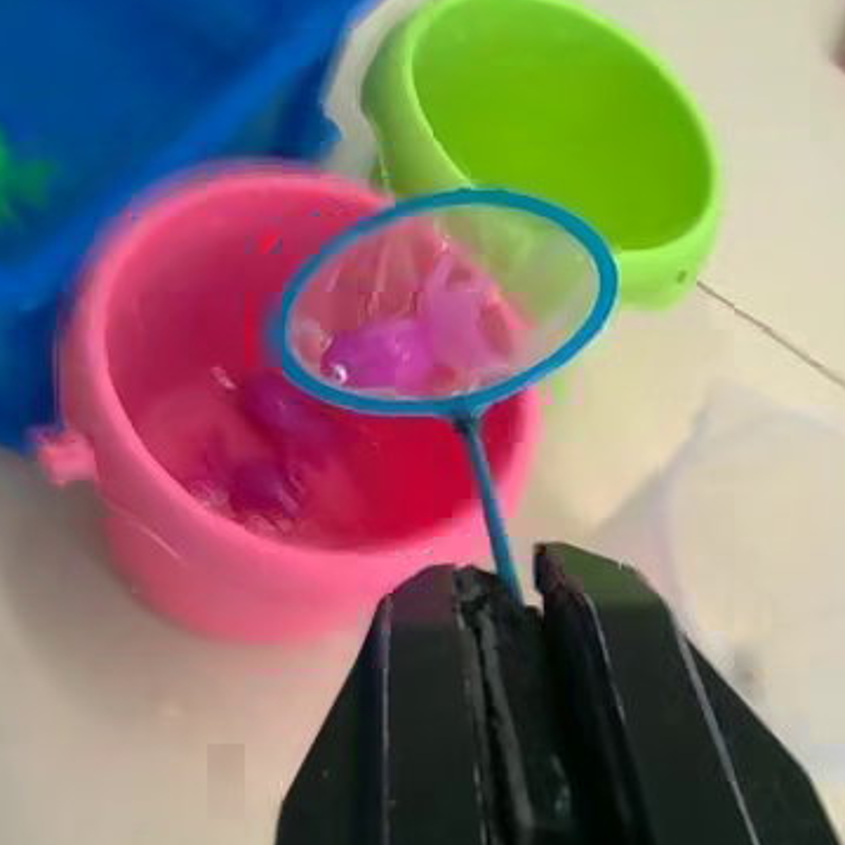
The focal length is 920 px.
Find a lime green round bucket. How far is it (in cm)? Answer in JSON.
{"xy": [514, 90], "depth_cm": 30.2}
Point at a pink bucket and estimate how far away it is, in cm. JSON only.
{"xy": [128, 349], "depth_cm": 23.0}
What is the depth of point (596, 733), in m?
0.064
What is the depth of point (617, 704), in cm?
6.4
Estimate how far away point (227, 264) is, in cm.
23.3
